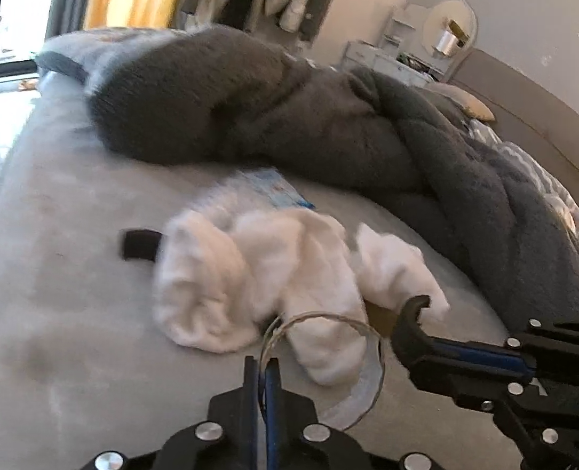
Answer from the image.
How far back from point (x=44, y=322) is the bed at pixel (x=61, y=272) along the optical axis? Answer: 26 millimeters
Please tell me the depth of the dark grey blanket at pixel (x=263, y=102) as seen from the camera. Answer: 300 millimeters
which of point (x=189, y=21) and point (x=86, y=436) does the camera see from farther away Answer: point (x=189, y=21)
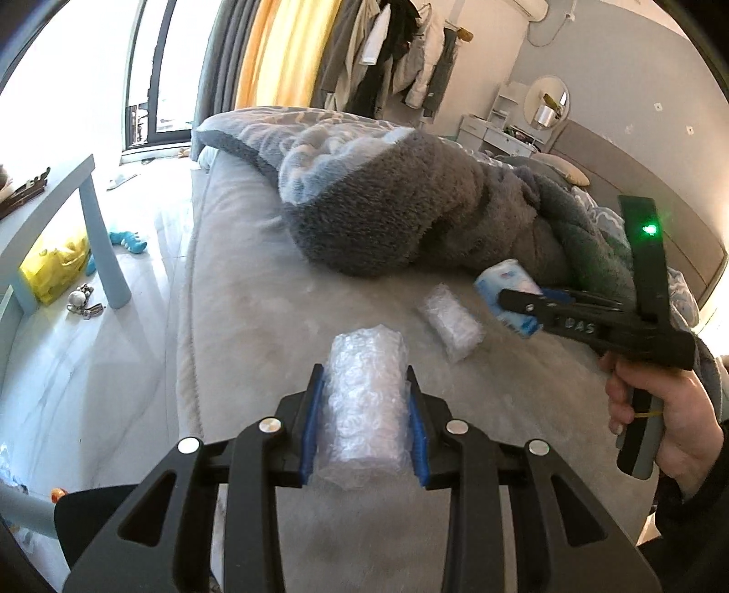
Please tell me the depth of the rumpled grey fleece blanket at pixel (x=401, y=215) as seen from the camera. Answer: 209 millimeters
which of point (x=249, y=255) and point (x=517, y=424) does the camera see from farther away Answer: point (x=249, y=255)
